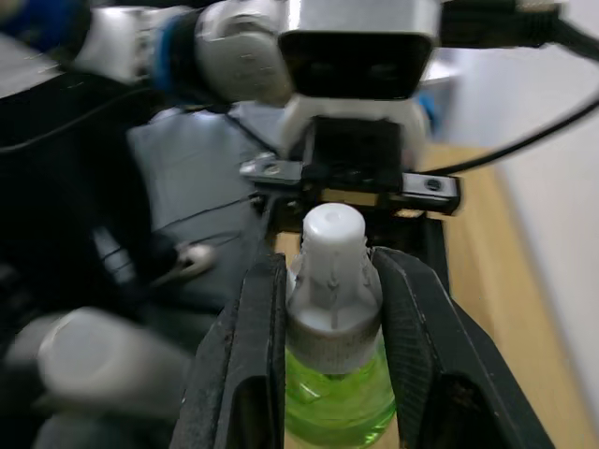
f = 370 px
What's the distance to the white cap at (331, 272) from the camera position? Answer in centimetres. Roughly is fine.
8 cm

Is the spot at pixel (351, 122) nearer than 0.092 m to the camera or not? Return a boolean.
False

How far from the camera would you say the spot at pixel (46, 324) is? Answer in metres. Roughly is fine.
0.34 m

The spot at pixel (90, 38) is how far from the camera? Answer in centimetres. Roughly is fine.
24 cm

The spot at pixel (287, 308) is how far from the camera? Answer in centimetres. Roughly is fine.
9 cm

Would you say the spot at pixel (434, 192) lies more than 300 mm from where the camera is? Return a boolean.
False

